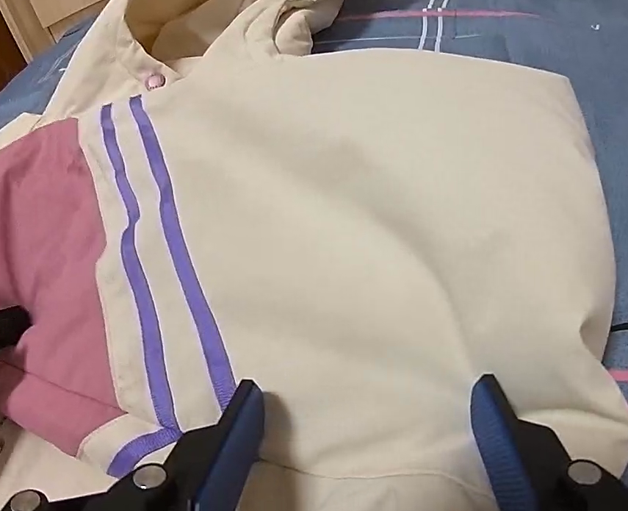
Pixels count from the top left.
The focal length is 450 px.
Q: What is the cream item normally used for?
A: It is clothing, worn to cover the body and keep warm.
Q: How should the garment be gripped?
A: Pinch a fold of the fabric gently and lift slowly so it doesn't snag or stretch.
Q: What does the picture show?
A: A cream garment with a pink section and purple stripes lies on a blue patterned cloth, with dark gripper fingers at the bottom of the view.
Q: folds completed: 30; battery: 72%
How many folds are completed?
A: 30 folds
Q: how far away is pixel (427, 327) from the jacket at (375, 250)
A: 3.0 centimeters
